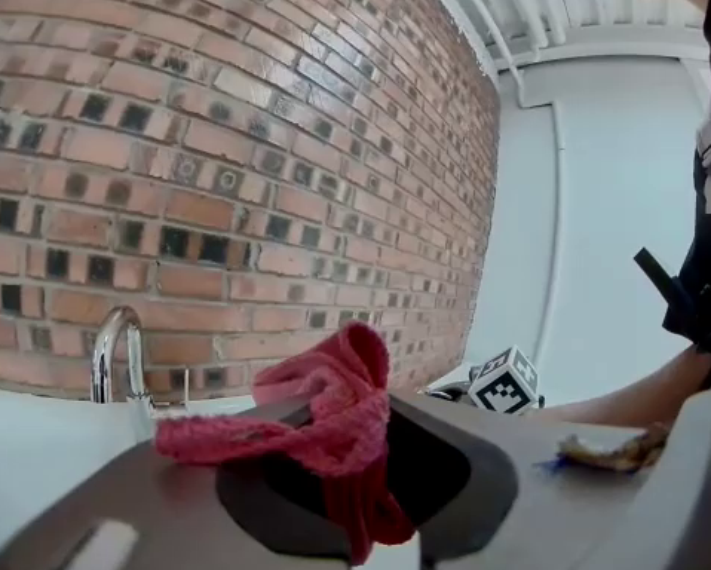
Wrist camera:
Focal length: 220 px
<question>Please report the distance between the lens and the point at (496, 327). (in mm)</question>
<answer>Looks like 1088mm.</answer>
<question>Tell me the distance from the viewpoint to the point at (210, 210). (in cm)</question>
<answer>Somewhere near 34.4cm.</answer>
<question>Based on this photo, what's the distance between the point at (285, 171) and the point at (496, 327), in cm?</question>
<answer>About 123.3cm.</answer>
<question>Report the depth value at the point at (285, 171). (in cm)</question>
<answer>Roughly 41.1cm.</answer>
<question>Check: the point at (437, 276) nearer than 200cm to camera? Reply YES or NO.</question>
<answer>YES</answer>
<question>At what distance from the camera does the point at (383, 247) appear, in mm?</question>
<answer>I'd say 625mm.</answer>
